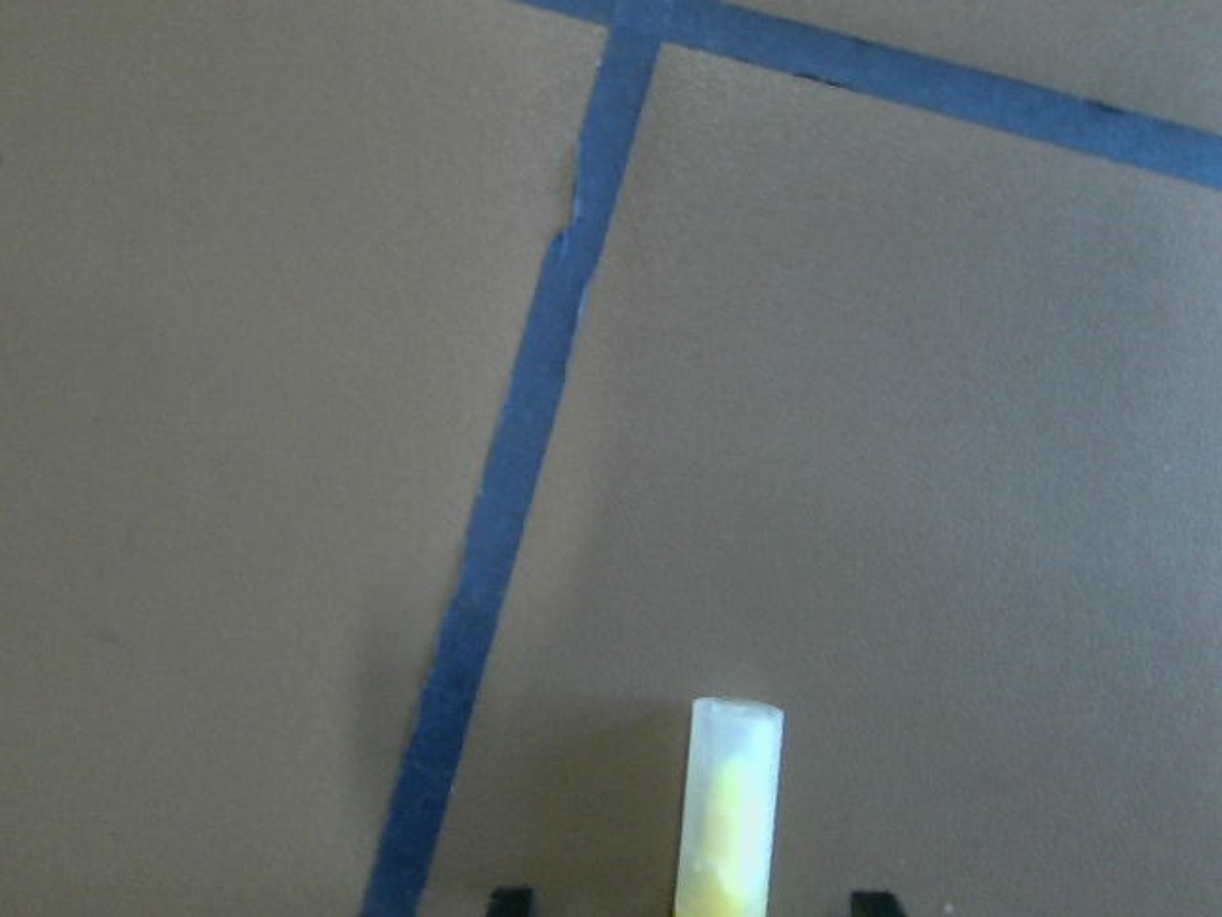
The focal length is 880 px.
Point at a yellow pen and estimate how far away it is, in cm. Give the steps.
Position in the image: (736, 814)
Edge pixels: (681, 806), (777, 815)
Apparent size = √((777 - 681)² + (815 - 806)²) = 96 px
Physical size ≈ 1.7 cm
Depth = focal length × physical size / apparent size = 880 × 1.7 / 96 = 15.6 cm
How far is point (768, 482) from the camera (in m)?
0.16
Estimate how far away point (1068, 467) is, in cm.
16.4
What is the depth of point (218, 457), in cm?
16.3
